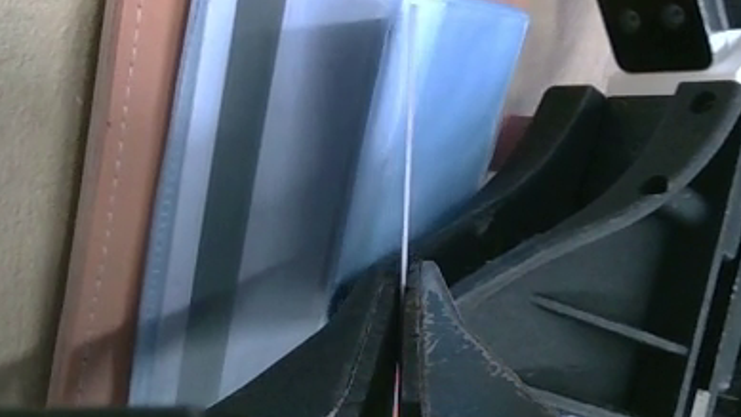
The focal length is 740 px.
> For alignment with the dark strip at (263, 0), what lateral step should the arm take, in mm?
23 millimeters left or so.
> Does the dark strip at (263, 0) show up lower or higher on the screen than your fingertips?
The dark strip at (263, 0) is higher in the shot.
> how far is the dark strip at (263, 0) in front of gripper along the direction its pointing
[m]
Approximately 0.025 meters.
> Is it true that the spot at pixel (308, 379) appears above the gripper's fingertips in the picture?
No.
